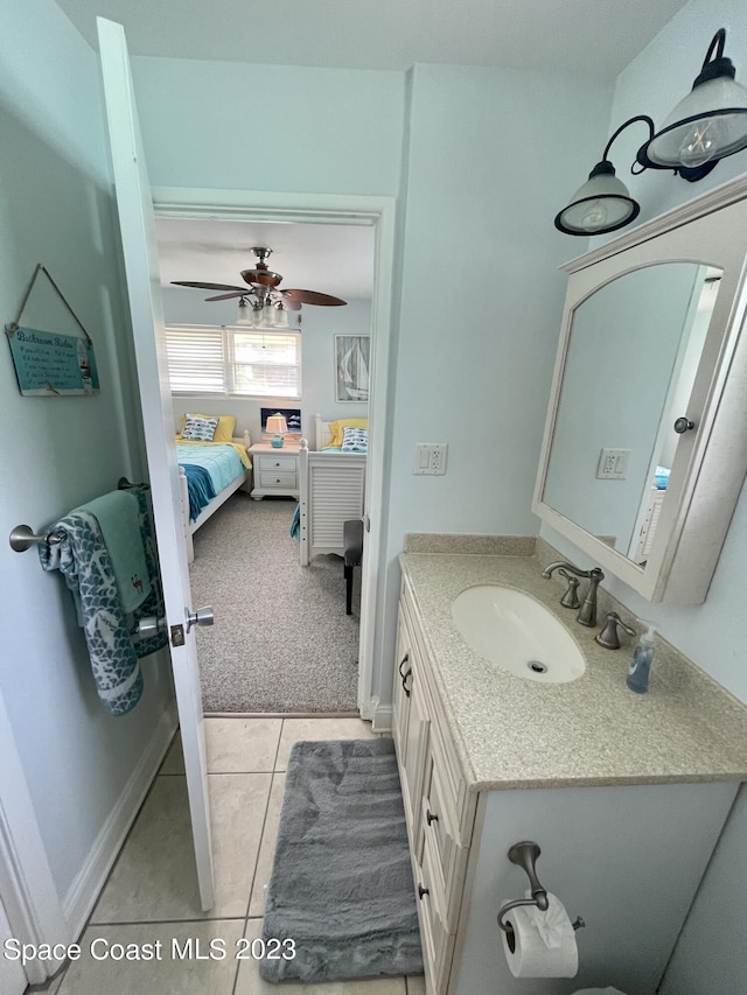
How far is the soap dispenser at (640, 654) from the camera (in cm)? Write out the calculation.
Opposite edges: (646, 623), (635, 693)
Actual size ≈ 15.2 cm
Size in the image = √((646 − 635)² + (693 − 623)²) = 71 px
Focal length ≈ 390 px
Depth = focal length × actual size / size in the image = 390 × 15.2 / 71 = 83.5 cm
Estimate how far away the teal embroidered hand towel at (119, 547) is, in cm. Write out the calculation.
Opposite edges: (93, 499), (144, 602)
Actual size ≈ 31.7 cm
Size in the image = √((144 − 93)² + (602 − 499)²) = 115 px
Depth = focal length × actual size / size in the image = 390 × 31.7 / 115 = 107.5 cm
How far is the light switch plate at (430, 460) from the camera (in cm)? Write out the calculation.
Opposite edges: (414, 460), (447, 460)
Actual size ≈ 12.1 cm
Size in the image = 447 − 414 = 33 px
Depth = focal length × actual size / size in the image = 390 × 12.1 / 33 = 143.0 cm
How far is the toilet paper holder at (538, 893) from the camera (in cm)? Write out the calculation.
Opposite edges: (511, 846), (511, 942)
Actual size ≈ 17.2 cm
Size in the image = 942 − 846 = 96 px
Depth = focal length × actual size / size in the image = 390 × 17.2 / 96 = 69.9 cm
